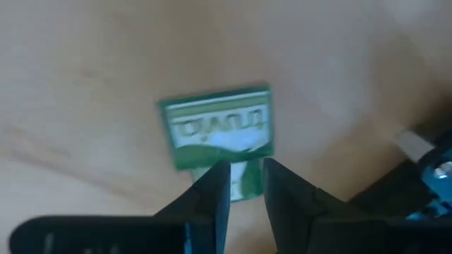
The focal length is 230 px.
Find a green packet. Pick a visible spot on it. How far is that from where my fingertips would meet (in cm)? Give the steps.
Where the fingertips would meet: at (248, 165), depth ≈ 10.9 cm
Green packet: at (219, 123), depth ≈ 10.6 cm
Ahead = object depth − fingertip depth = 10.6 − 10.9 = -0.3 cm
Right of the fingertips ≈ -1.4 cm
Down from the fingertips ≈ -2.0 cm
Straight-line distance = √(ahead² + right² + down²) = √((-0.3)² + (-1.4)² + (-2.0)²) = 2.5 cm
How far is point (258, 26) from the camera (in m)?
0.08
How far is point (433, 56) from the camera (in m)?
0.09
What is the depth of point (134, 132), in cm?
10.7
